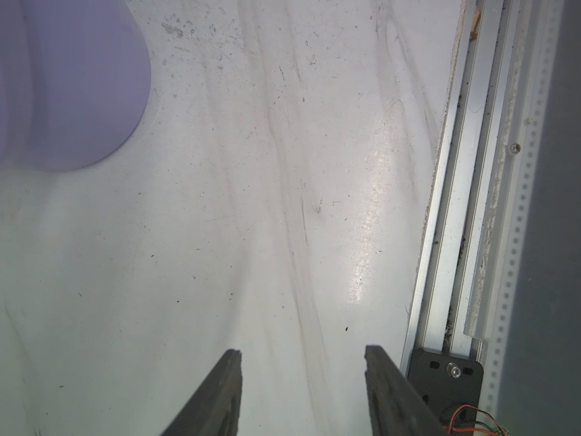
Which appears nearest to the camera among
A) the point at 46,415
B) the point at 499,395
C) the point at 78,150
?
the point at 78,150

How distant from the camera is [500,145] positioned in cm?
25.3

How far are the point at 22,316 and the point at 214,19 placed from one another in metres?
0.293

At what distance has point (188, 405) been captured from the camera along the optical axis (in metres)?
0.065

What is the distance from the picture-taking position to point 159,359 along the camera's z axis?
0.215 m

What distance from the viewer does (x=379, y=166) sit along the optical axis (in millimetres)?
239

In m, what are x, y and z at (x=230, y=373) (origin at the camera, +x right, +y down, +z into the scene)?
(-0.019, 0.047, 0.078)

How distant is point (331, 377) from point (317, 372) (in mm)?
14

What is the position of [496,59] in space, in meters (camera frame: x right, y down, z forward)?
(0.214, -0.155, 0.254)

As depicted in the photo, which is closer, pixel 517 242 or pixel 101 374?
pixel 101 374

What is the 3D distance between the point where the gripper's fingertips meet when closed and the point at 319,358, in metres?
0.155

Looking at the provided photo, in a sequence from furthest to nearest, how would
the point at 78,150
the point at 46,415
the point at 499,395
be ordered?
the point at 499,395, the point at 46,415, the point at 78,150

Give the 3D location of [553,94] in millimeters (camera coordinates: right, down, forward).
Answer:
(281, -124, 261)

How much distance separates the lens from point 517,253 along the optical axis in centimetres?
25.4

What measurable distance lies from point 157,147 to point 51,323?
0.546 feet

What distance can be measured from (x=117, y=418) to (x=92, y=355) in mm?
56

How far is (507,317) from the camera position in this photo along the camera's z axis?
0.252 metres

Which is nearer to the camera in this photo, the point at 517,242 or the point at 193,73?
the point at 193,73

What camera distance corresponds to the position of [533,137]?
25.7cm

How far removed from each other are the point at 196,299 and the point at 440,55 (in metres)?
0.326

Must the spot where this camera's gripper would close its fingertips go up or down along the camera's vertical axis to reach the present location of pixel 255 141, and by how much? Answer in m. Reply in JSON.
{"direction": "up", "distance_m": 0.116}

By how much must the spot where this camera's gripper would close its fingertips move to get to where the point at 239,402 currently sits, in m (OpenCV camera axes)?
(-0.019, 0.014, -0.004)

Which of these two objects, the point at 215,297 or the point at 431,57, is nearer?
the point at 215,297

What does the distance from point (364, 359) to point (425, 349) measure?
6.3 centimetres

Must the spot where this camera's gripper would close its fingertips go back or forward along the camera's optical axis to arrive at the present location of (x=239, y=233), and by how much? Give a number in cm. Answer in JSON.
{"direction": "forward", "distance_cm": 12.8}

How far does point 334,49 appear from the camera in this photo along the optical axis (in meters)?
0.234

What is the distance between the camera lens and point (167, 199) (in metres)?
0.216
